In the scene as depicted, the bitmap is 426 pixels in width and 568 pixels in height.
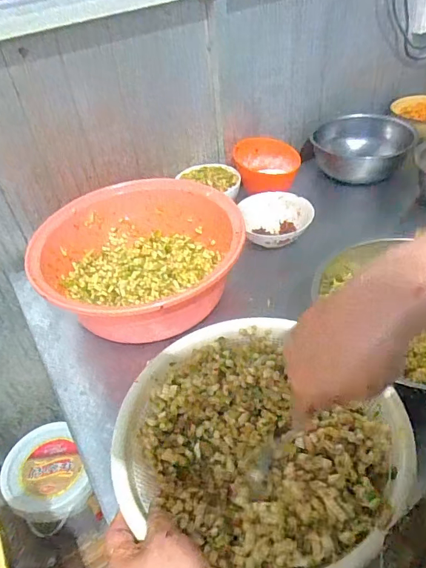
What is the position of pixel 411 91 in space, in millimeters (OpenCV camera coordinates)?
(536, -516, 1228)

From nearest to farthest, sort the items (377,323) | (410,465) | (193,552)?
(377,323) < (193,552) < (410,465)

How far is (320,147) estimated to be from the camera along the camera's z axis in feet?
3.29

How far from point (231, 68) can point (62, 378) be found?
0.69m

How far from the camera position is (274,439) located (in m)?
0.42

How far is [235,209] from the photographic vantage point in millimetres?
719

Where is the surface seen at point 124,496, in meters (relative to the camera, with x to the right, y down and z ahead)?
(-0.078, 0.188, 0.369)

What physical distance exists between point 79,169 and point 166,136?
19.4cm

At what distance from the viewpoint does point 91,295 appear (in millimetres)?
714

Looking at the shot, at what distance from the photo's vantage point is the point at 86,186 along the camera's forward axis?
87.4cm

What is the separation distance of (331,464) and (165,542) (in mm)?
152

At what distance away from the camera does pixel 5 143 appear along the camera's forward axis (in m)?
0.76

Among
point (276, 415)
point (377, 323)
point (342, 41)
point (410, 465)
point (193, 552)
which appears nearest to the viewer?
point (377, 323)

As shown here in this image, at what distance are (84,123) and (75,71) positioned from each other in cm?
8.7

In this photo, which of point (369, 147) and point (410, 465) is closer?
point (410, 465)

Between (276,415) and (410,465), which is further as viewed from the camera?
(276,415)

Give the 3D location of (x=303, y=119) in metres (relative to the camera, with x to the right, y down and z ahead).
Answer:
(0.225, -0.406, 1.127)

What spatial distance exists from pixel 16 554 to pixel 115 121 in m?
0.98

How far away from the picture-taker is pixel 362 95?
1.16 metres

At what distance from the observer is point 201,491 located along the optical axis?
0.43 m

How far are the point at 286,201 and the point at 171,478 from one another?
0.60 metres

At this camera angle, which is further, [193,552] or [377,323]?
[193,552]

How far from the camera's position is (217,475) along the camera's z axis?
1.430 ft
